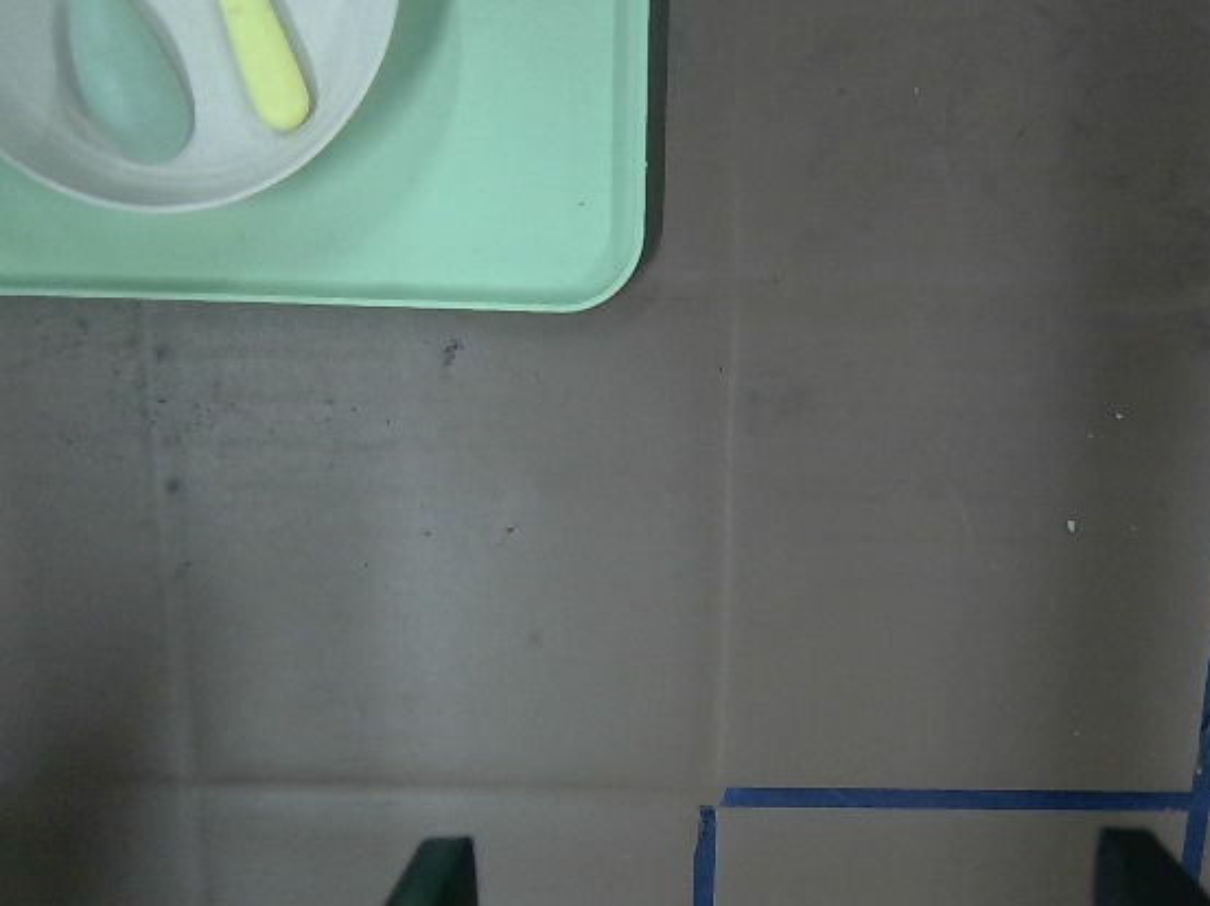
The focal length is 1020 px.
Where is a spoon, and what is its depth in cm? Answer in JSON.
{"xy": [134, 90], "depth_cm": 40.9}
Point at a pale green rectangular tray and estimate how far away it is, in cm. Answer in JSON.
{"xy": [484, 182], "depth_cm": 42.0}
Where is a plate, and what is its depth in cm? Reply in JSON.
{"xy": [338, 9], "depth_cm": 40.5}
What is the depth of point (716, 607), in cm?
45.7
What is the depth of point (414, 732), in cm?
46.7
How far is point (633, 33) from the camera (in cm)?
40.9
